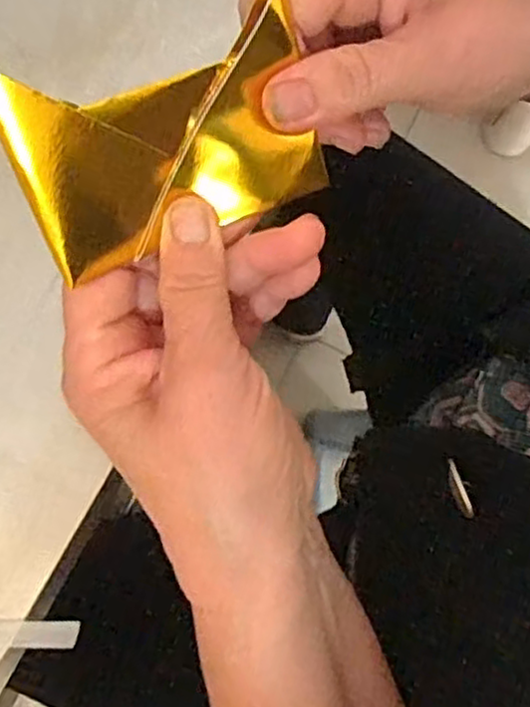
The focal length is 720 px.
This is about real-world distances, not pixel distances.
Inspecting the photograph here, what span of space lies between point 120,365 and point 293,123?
0.096 metres

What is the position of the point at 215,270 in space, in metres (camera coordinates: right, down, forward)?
(-0.016, -0.027, 0.226)

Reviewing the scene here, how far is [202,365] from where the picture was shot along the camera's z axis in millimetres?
213

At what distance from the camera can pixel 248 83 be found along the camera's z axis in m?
0.230

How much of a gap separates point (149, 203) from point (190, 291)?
0.033m

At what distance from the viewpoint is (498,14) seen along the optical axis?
0.214m

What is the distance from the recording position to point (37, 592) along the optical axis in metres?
0.276

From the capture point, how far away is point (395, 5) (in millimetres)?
223

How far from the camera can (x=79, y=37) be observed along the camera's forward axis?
0.315 metres

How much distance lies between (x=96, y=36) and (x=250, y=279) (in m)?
0.160

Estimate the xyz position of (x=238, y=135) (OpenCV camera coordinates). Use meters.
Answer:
(-0.009, -0.074, 0.237)

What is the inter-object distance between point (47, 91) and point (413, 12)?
168mm

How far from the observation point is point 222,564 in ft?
0.729

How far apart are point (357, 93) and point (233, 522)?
0.137 m

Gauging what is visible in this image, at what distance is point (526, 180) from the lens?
0.551 metres

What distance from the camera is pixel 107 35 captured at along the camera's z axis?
0.315m

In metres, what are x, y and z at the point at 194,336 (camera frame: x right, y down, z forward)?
(-0.021, -0.006, 0.216)

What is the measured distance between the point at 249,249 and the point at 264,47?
0.069 m

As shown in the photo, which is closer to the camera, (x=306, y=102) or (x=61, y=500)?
(x=306, y=102)
